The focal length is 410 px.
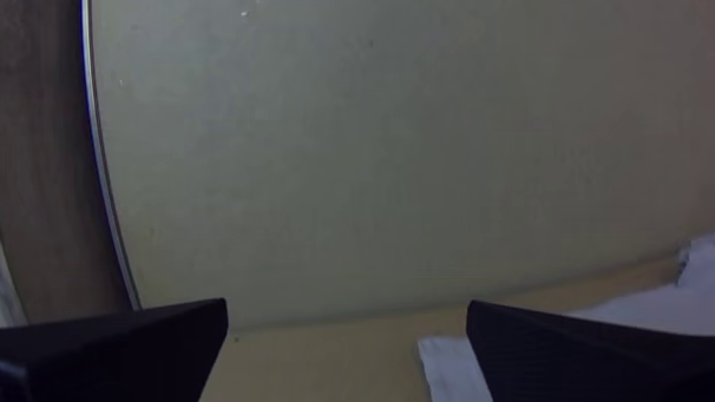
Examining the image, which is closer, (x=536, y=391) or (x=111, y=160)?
(x=536, y=391)

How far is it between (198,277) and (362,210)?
0.276 metres

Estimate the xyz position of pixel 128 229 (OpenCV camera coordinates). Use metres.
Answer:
(-0.369, 0.045, 0.583)

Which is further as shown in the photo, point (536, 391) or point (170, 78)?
point (170, 78)

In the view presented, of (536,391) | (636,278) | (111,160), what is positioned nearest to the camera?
(536,391)

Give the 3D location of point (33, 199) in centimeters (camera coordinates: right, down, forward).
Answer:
(-46.4, -0.3, 45.0)

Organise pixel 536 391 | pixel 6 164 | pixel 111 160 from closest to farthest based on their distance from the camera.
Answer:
pixel 536 391 → pixel 6 164 → pixel 111 160

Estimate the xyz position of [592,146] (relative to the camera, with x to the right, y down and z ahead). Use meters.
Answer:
(0.358, -0.083, 0.543)

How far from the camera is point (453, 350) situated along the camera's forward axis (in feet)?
1.400

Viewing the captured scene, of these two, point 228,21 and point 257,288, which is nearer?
point 228,21

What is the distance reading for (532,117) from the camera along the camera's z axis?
542 millimetres

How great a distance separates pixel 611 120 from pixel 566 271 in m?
0.247

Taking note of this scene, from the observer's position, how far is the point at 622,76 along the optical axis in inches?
20.58

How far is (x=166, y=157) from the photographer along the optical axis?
0.563 m

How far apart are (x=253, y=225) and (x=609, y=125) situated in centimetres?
56.3

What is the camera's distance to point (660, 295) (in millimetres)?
433

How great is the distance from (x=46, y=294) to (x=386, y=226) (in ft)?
1.676

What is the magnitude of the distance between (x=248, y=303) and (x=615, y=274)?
0.574 meters

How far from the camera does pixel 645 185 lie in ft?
1.792

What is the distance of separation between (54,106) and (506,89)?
27.20 inches

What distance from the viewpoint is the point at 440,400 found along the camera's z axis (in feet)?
1.146

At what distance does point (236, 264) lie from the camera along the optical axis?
0.589m

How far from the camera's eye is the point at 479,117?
21.47 inches
